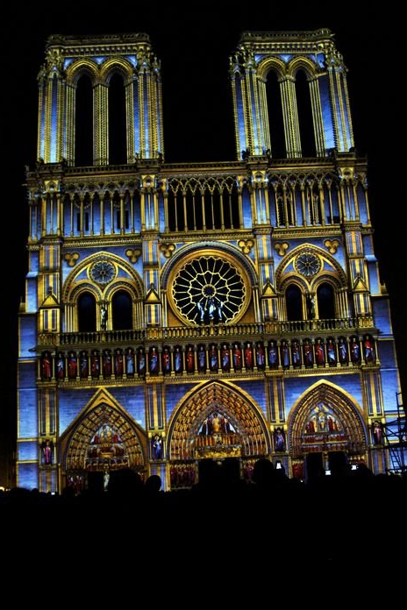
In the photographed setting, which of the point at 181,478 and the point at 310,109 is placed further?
the point at 310,109

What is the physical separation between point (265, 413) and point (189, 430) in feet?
13.4

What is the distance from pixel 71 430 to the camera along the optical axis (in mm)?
39531

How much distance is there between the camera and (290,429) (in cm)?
3971

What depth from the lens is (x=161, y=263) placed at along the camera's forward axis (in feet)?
138

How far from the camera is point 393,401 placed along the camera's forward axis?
4014 cm

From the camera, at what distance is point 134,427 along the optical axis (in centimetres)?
3949

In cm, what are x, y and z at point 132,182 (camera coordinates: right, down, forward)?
(-400, -693, 4320)

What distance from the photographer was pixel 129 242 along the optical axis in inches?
1669

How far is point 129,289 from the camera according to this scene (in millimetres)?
42006

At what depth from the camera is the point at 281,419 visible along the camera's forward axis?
130 ft

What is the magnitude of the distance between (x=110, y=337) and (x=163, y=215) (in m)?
7.66

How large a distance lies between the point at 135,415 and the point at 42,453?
197 inches

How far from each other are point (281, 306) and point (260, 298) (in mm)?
1424

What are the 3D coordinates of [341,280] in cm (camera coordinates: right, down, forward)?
(765, -138, 4230)

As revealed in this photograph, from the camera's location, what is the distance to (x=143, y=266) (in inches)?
1636

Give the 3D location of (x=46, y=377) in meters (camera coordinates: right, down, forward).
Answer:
(-8.11, 3.75, 39.68)

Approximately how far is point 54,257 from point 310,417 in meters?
16.3

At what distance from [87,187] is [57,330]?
8493mm

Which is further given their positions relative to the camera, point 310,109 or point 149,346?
point 310,109
